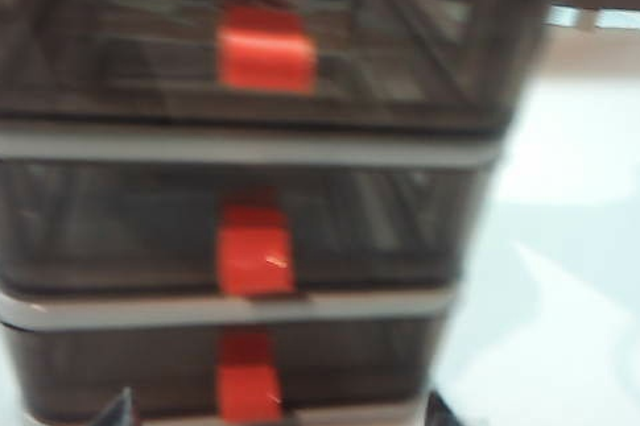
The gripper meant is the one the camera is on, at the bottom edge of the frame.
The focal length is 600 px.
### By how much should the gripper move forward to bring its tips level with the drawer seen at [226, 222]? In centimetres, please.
5.2 centimetres.

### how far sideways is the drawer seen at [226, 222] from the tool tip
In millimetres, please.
Left 18 millimetres.

